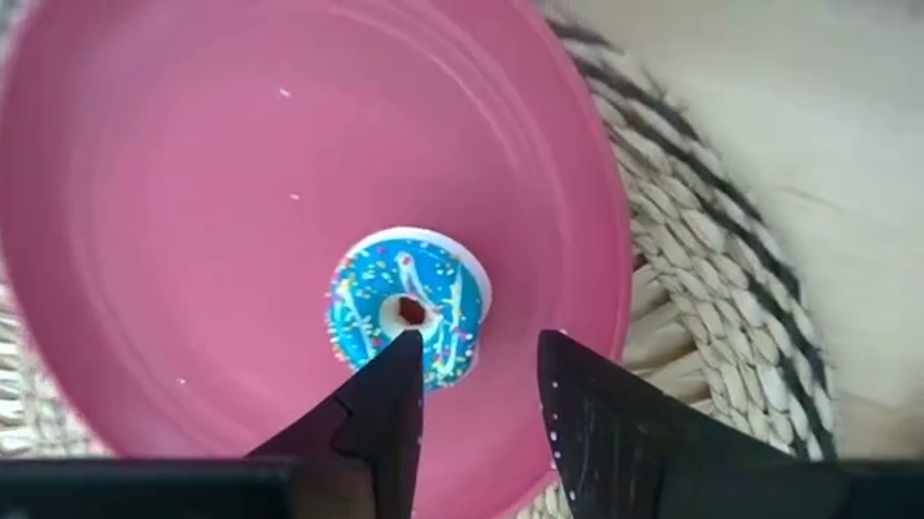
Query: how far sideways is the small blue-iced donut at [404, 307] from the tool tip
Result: 0.7 in left
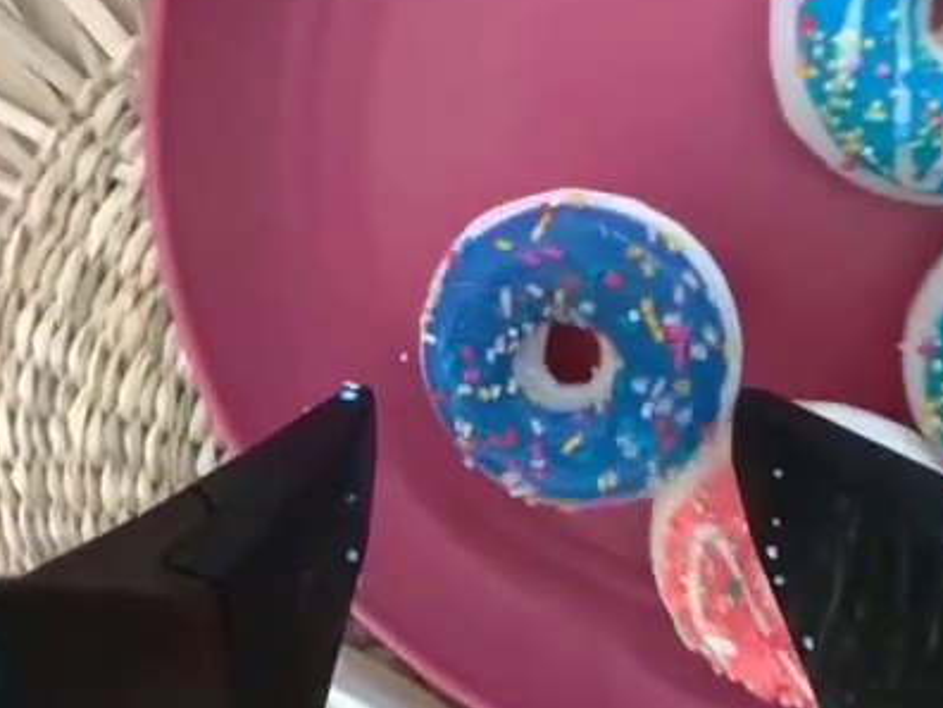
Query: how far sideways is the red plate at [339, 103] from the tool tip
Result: 1.3 in left
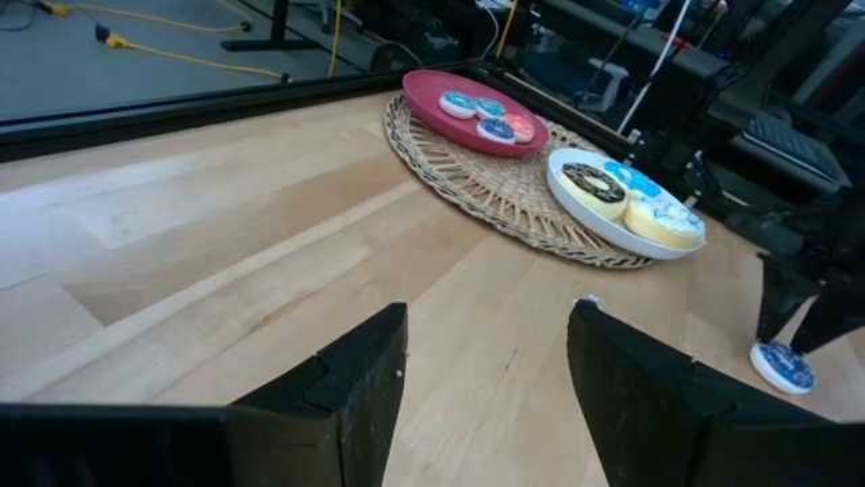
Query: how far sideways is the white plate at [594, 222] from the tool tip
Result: 5.8 in right
